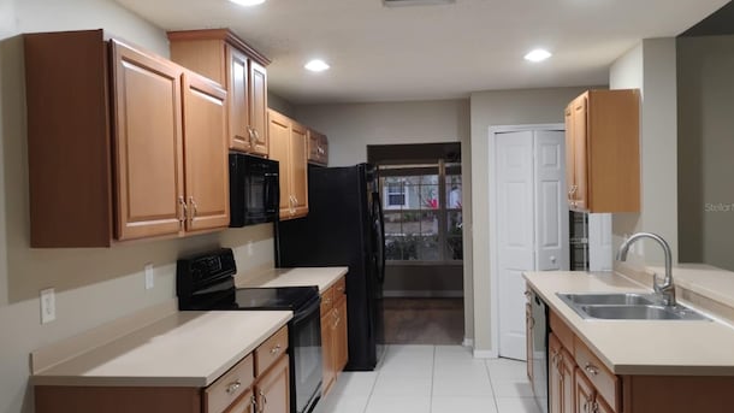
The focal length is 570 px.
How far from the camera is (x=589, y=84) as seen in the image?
4919 millimetres

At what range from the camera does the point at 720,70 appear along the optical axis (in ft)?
12.5

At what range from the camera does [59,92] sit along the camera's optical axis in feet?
6.25

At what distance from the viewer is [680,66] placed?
381cm

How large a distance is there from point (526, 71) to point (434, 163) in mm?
3781

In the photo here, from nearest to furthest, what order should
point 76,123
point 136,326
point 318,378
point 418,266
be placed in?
1. point 76,123
2. point 136,326
3. point 318,378
4. point 418,266

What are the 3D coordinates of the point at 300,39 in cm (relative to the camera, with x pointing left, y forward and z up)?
(38, 324, 95)

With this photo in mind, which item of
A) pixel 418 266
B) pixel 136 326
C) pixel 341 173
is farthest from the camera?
pixel 418 266

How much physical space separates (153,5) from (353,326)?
2947mm

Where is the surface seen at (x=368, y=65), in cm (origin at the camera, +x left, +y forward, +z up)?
(-1, 392, 96)

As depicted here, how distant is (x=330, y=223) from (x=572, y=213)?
2.14 metres

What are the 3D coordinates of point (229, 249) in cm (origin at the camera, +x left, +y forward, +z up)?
(86, 358, -27)

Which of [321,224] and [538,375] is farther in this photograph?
[321,224]

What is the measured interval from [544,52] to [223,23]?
6.68 feet

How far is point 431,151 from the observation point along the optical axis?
7.93 metres

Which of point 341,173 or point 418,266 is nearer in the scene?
point 341,173

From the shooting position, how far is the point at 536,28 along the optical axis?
3.13 meters

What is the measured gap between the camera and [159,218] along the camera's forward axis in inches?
86.4

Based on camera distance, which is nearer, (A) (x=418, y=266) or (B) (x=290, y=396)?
(B) (x=290, y=396)

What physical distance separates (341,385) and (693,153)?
3.02 m

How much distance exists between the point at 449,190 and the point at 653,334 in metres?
5.78

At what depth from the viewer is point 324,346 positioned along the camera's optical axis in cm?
381

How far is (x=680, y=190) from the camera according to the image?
12.9 feet
